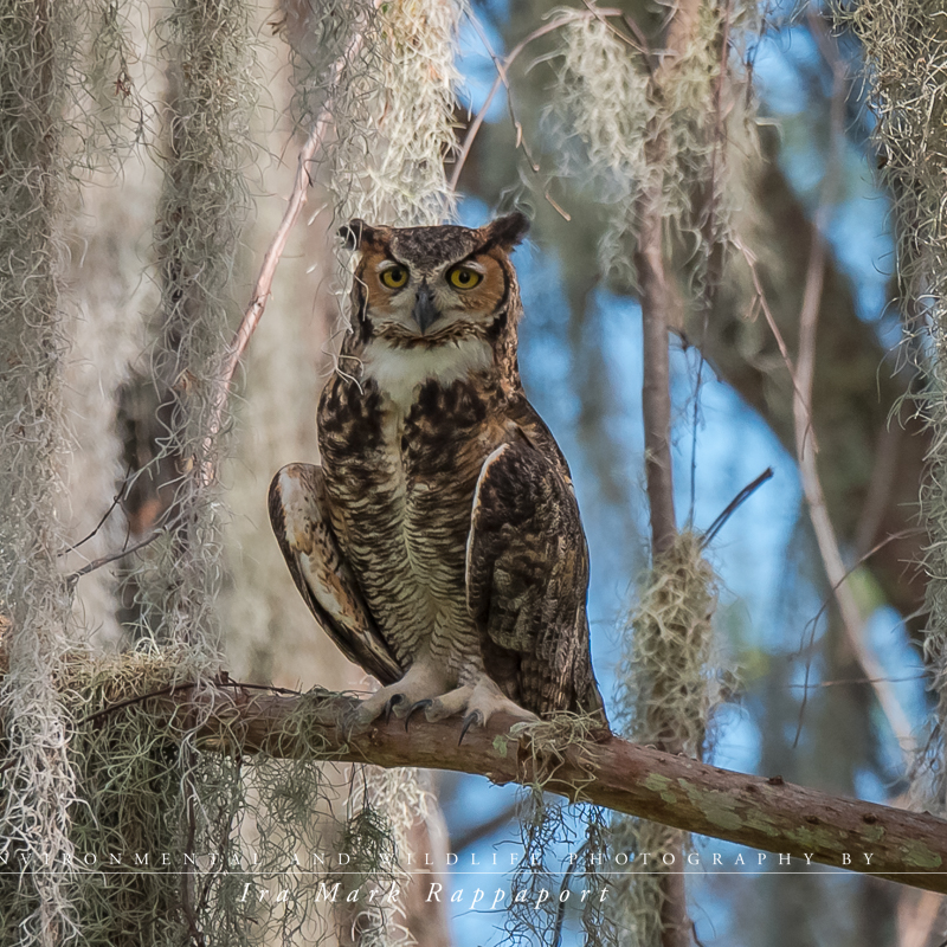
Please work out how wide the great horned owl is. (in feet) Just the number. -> 0.8
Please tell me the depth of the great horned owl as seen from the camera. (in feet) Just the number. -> 4.6
